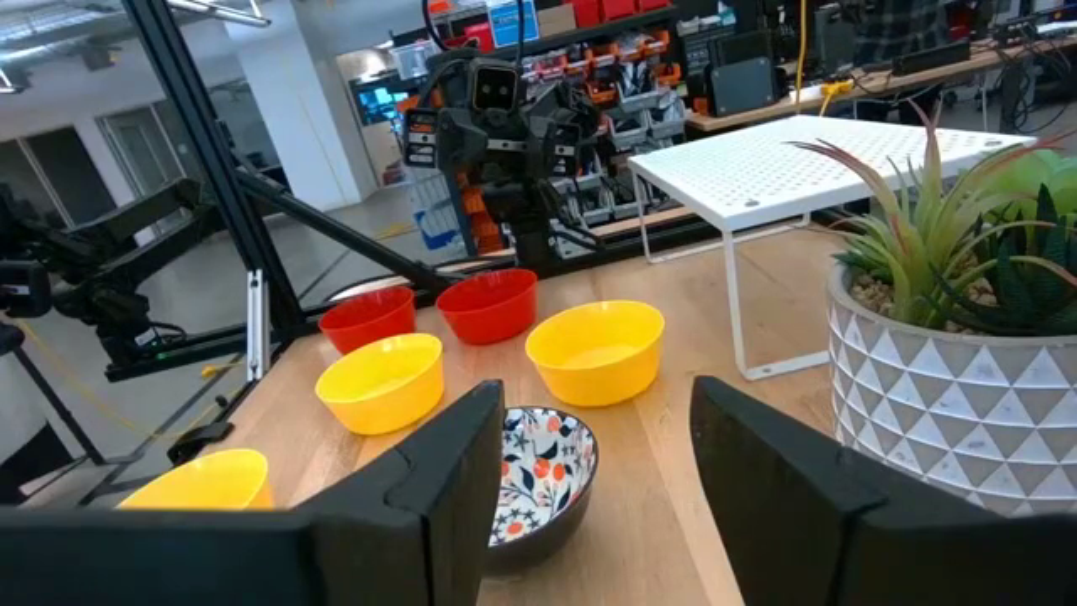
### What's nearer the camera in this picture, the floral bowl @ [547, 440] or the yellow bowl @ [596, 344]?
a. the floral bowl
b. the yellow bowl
a

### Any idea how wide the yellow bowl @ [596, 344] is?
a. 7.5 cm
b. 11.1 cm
b

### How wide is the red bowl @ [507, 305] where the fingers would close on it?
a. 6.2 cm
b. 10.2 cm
b

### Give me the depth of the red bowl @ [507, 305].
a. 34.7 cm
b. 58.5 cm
b

